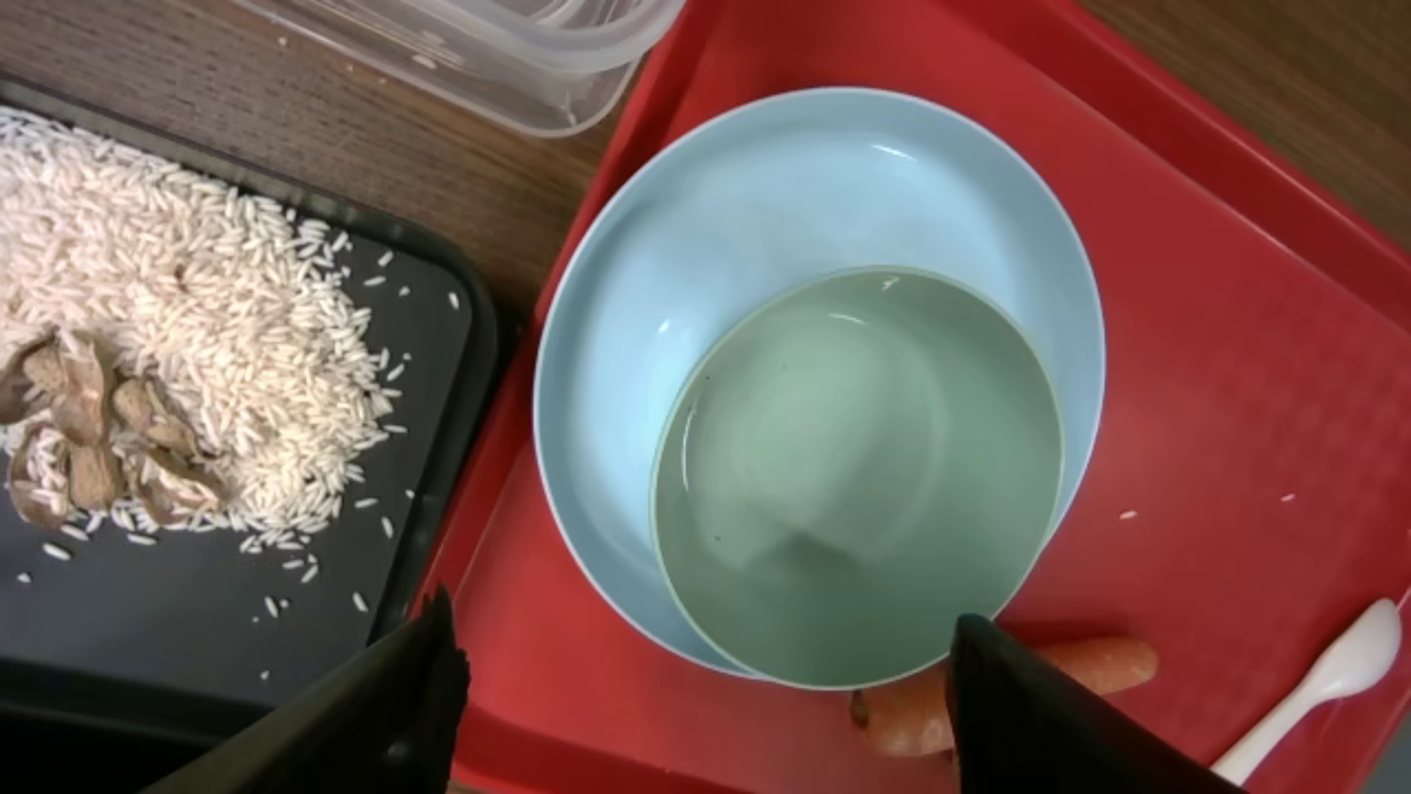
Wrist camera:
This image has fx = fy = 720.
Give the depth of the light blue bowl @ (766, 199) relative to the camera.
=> 21.9 centimetres
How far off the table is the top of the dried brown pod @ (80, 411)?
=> 2.1 centimetres
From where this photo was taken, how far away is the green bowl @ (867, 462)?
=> 24.1 centimetres
